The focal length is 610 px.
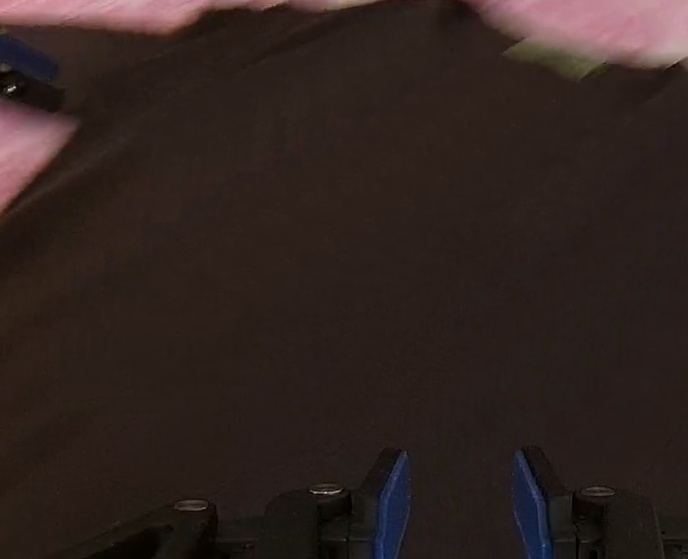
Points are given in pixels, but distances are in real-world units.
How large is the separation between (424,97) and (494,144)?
2.47 inches

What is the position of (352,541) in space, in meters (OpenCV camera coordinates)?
(0.000, 0.041, 0.092)

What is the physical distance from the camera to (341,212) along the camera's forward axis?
1.068 ft

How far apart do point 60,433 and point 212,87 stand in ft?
0.837

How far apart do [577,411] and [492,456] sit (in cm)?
3.9

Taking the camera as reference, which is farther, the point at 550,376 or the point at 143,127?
the point at 143,127

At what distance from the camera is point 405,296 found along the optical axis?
285mm

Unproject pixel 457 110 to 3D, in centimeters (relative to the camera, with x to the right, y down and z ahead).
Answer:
(6.6, -10.2, 36.5)

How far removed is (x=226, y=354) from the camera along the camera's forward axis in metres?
0.282

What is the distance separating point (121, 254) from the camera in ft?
1.100

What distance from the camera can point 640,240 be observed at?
28.2 cm

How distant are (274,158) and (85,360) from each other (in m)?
0.155

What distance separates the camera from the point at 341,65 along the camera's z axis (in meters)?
0.413

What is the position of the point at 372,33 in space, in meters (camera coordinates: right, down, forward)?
(0.016, -0.177, 0.429)

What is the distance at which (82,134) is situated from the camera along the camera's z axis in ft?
1.393

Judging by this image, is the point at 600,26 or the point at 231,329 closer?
the point at 231,329

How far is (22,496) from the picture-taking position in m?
0.256

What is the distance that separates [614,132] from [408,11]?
18.9cm

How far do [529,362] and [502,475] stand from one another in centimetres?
5.2

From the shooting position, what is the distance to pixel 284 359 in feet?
0.899
